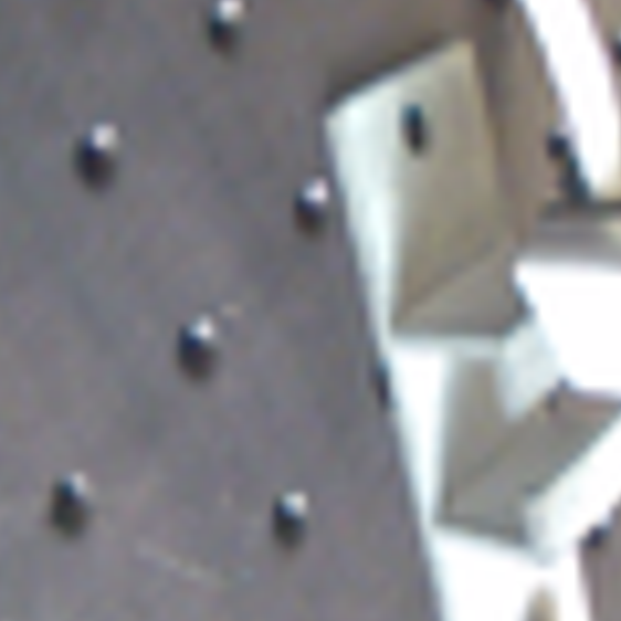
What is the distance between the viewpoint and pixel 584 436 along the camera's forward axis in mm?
165

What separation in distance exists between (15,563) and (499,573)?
8.3 centimetres

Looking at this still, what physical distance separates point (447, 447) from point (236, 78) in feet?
0.183

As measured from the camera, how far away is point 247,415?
15.8 centimetres

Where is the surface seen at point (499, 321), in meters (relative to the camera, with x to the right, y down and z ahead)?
(0.027, 0.001, 0.155)

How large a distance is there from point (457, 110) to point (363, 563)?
0.185 ft

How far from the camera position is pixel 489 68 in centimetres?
18.5

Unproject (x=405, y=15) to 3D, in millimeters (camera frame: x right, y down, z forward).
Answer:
(15, -35, 174)

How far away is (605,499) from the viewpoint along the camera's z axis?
16.1 cm

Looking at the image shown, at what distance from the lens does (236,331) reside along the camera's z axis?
0.157m

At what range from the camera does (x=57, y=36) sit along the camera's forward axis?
14.1 centimetres

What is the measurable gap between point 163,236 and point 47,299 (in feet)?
0.059

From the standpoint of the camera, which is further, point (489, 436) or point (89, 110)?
point (489, 436)

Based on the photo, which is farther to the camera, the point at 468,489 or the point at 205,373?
the point at 468,489

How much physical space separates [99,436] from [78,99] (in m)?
0.034

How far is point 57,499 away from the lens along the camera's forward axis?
142mm

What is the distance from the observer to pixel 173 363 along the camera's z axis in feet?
0.495

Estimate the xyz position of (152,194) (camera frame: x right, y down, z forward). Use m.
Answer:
(-0.021, -0.012, 0.149)

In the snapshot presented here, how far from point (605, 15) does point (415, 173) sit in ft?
0.185

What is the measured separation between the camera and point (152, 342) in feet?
0.490
